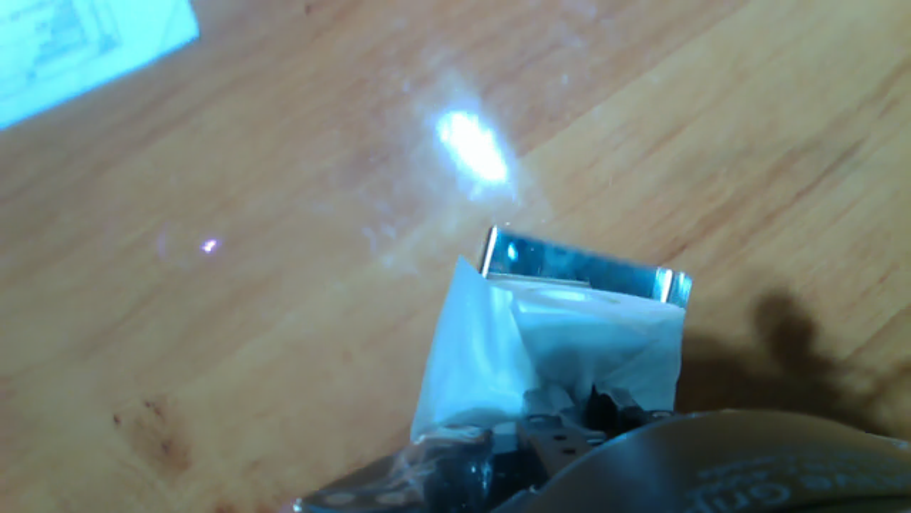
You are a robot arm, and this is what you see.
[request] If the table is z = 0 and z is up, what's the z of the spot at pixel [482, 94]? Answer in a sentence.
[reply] It's 0.0 cm up.
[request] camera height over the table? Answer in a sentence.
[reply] The camera is at 33.1 cm.
